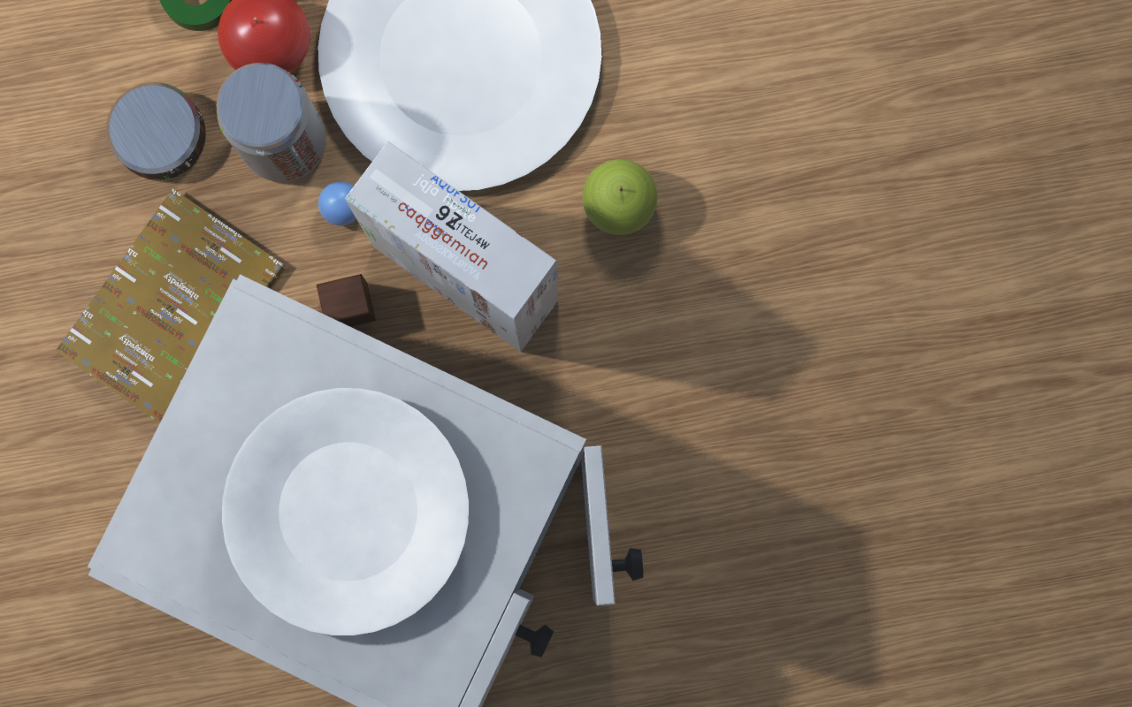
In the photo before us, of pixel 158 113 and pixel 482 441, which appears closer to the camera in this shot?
pixel 482 441

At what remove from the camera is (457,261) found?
1406 mm

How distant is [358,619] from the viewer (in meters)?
1.357

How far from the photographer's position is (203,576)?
137.8 cm

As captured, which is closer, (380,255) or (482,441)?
(482,441)

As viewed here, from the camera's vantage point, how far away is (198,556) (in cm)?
138.0

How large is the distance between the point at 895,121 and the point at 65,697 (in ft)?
3.000

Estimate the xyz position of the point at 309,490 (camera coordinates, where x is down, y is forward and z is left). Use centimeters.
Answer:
(10.6, 138.2, 19.9)

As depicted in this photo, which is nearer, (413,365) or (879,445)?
(413,365)

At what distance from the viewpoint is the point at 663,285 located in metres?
1.624

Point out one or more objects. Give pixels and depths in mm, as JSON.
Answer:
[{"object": "book", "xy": [163, 303], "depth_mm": 1608}, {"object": "box", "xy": [455, 246], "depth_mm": 1407}]

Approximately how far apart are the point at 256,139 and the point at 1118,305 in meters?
0.787

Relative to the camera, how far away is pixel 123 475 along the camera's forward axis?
160.3 cm

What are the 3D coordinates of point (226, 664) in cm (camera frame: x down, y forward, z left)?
(27.7, 158.3, 30.2)

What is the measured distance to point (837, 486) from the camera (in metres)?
1.602

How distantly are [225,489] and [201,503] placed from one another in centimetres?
3.3

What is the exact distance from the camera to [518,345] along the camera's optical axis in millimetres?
1574

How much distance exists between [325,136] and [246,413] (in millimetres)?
345
